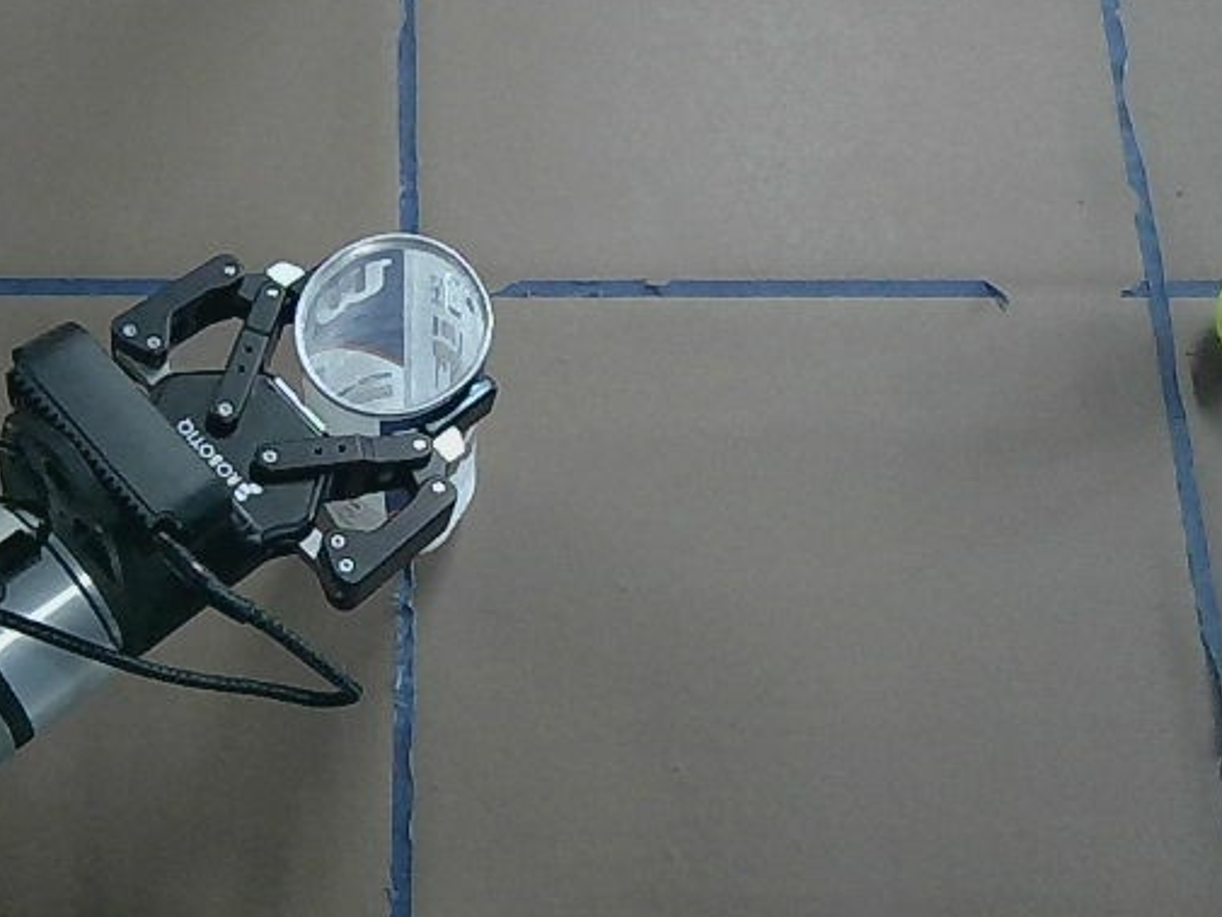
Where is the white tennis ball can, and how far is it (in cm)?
(393, 323), 74.5 cm
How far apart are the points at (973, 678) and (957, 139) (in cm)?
30.7
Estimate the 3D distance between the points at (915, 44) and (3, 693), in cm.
65.0
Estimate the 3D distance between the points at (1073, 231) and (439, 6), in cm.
37.2
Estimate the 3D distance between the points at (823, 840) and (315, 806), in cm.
23.9
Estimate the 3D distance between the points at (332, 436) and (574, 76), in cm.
38.9
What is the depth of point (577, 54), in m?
0.949
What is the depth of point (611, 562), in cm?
84.5
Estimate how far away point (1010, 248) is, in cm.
90.8
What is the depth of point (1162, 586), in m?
0.843
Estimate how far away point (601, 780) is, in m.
0.806
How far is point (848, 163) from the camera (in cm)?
92.8
